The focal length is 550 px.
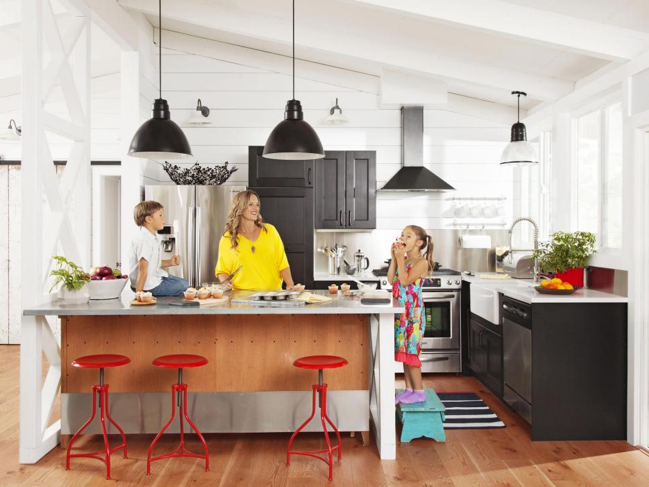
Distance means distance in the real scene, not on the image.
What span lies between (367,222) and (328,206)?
17.4 inches

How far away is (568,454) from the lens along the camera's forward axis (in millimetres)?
3484

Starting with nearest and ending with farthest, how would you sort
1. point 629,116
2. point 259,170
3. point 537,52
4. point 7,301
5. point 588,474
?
point 588,474, point 629,116, point 537,52, point 259,170, point 7,301

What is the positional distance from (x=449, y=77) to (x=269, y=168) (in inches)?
76.9

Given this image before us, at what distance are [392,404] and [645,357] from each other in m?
1.71

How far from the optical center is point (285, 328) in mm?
3641

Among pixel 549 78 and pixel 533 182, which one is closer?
pixel 549 78

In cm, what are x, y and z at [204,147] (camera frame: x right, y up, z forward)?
(-132, 106, 605)

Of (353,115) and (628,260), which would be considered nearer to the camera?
(628,260)

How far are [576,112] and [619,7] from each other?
4.48ft

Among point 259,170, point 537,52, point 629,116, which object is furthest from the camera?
point 259,170

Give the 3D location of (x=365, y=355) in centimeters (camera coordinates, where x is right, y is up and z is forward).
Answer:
(28, -75, 366)

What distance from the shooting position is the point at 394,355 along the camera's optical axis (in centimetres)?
370

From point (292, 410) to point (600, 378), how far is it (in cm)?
209

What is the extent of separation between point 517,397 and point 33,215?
3528 mm

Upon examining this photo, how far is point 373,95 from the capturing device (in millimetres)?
6098

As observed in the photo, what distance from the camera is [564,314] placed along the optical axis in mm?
3697

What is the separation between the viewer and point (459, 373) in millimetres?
5504

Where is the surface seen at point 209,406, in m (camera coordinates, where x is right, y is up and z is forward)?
(-0.76, -1.09, 3.66)

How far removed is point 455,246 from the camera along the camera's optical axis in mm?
6148

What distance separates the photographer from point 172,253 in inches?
209

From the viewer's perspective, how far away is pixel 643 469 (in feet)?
10.6
